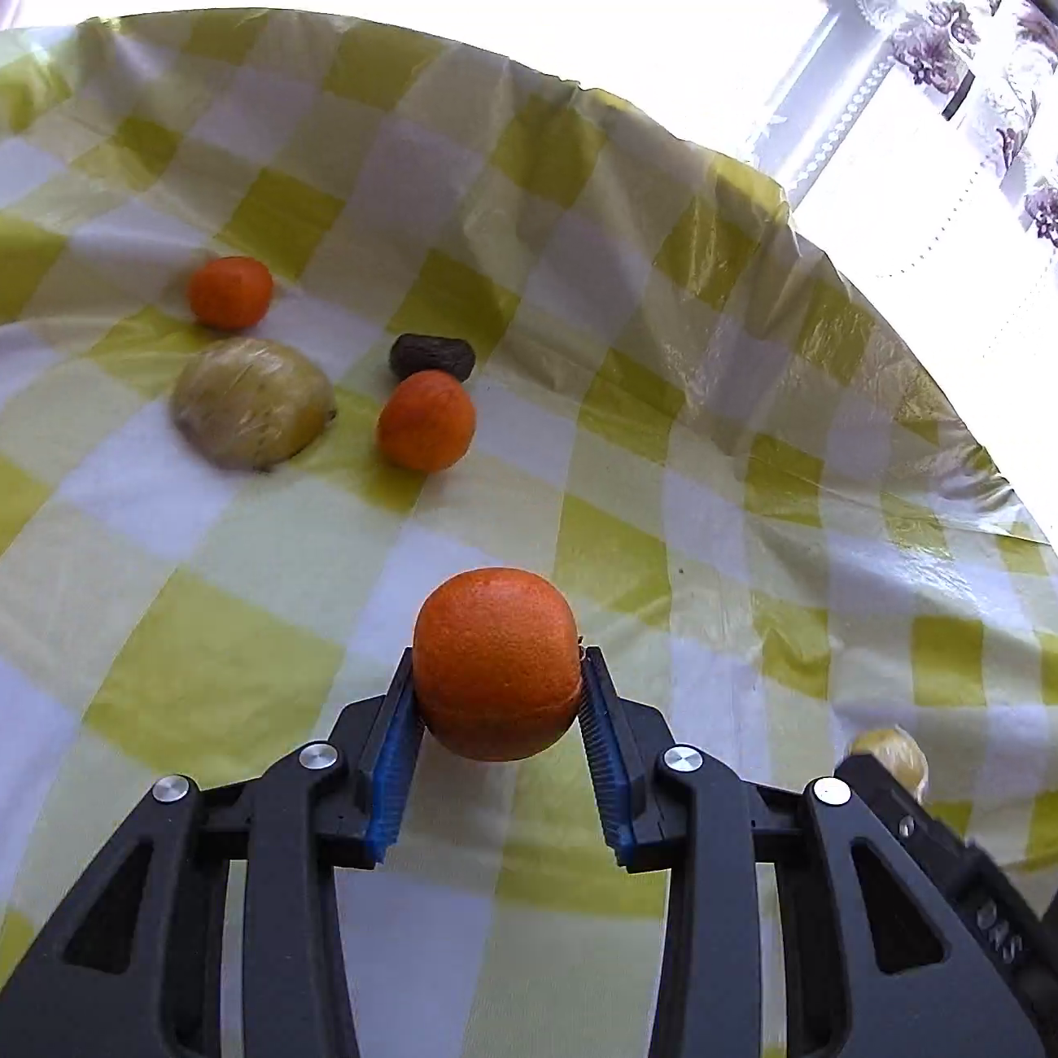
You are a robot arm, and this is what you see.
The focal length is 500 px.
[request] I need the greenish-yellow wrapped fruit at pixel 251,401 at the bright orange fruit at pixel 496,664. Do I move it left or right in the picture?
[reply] right
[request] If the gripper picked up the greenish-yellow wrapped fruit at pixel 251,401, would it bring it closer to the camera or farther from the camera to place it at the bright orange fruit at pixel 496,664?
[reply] closer
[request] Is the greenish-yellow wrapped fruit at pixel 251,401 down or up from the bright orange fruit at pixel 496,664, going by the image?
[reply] up
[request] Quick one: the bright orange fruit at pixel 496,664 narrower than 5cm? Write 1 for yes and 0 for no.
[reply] 1
